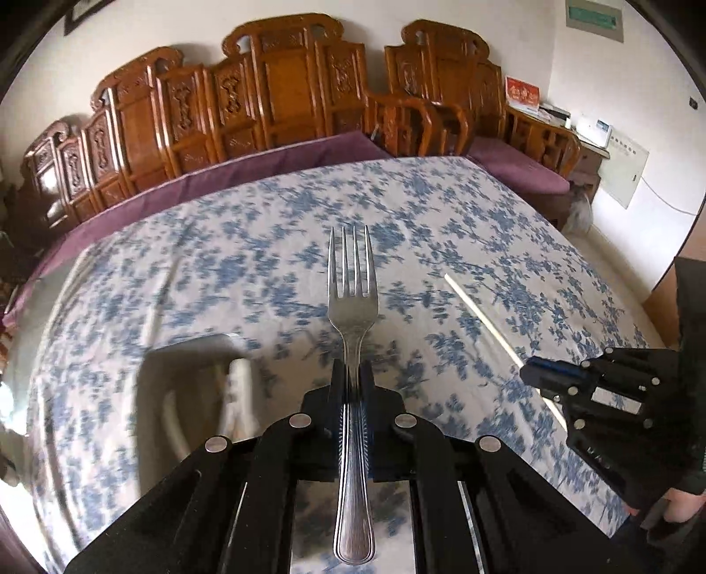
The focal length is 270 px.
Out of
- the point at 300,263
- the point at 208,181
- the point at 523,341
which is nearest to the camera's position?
the point at 523,341

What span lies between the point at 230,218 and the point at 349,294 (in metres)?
0.390

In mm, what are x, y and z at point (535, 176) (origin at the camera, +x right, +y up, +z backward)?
(716, 485, -801)

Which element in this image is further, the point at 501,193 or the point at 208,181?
the point at 208,181

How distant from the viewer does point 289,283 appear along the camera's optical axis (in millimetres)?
333

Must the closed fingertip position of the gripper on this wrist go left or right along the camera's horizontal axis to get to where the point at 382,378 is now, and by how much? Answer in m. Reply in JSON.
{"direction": "right", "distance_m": 0.029}

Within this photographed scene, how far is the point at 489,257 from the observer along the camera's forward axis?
36.0cm

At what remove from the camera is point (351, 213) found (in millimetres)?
430

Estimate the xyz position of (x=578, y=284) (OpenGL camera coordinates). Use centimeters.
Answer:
(36.4, 2.6, -32.5)

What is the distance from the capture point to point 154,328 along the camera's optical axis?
0.952 feet

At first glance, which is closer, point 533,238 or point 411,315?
point 411,315

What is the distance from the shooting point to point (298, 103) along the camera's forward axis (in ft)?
3.026

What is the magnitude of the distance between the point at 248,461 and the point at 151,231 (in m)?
0.579

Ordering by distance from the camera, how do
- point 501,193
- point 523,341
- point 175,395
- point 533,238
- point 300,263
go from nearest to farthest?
point 175,395 < point 523,341 < point 300,263 < point 533,238 < point 501,193

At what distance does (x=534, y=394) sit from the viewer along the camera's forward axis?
0.745ft

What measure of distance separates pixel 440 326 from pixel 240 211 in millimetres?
398

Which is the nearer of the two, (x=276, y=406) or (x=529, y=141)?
(x=276, y=406)

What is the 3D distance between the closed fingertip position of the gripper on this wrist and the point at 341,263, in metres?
0.070

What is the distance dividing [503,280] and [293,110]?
1.095 meters

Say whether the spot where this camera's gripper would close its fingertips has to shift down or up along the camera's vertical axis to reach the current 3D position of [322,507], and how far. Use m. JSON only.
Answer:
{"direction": "down", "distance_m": 0.136}

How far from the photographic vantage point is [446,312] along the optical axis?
299 mm

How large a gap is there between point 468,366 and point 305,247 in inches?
10.46

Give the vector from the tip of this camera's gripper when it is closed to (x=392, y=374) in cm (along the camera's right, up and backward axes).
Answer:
(3.9, -3.7, -12.4)

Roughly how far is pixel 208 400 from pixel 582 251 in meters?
1.797

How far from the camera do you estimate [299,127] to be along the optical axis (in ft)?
3.250

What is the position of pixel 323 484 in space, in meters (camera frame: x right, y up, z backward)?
(-0.024, -0.154, -0.189)

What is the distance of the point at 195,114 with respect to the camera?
810mm
